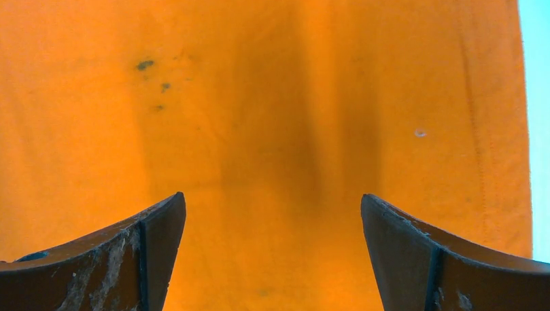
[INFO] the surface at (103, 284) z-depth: 0.079 m
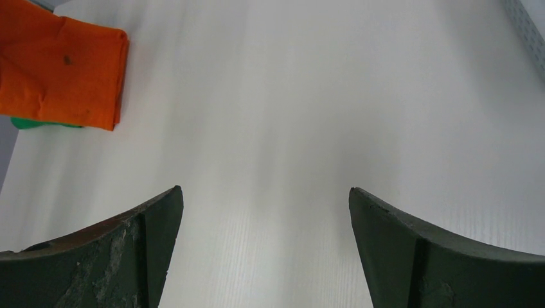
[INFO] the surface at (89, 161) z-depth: 0.508 m
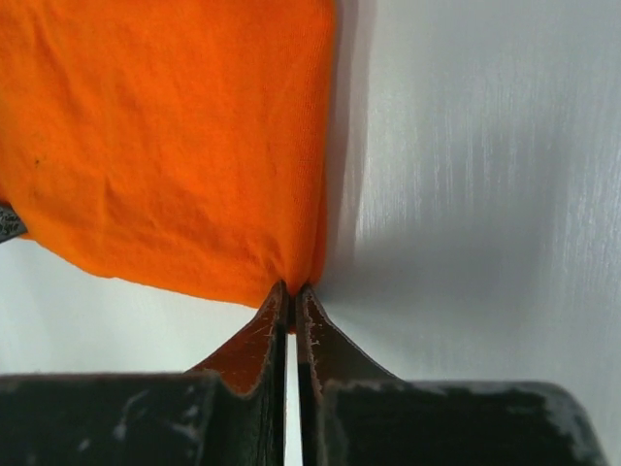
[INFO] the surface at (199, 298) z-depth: 0.185 m
